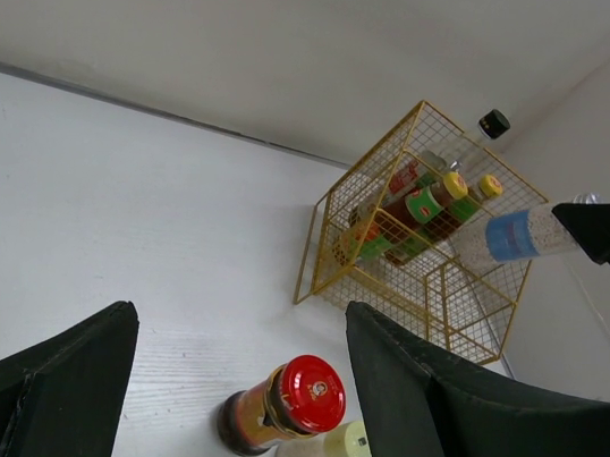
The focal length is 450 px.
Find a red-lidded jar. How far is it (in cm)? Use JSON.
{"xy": [298, 403], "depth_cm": 35.7}
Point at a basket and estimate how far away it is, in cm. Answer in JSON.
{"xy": [460, 309], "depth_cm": 81.6}
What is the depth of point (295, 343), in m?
0.567
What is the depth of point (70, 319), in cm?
43.2
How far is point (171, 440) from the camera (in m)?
0.425
